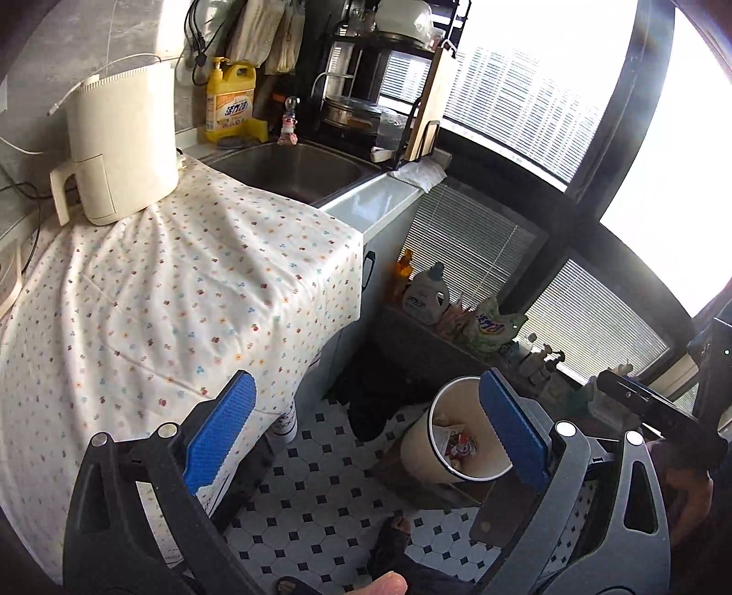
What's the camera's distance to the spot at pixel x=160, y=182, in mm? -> 362 millimetres.
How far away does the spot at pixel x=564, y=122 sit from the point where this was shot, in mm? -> 558 millimetres.
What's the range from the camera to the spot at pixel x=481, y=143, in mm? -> 734 millimetres.
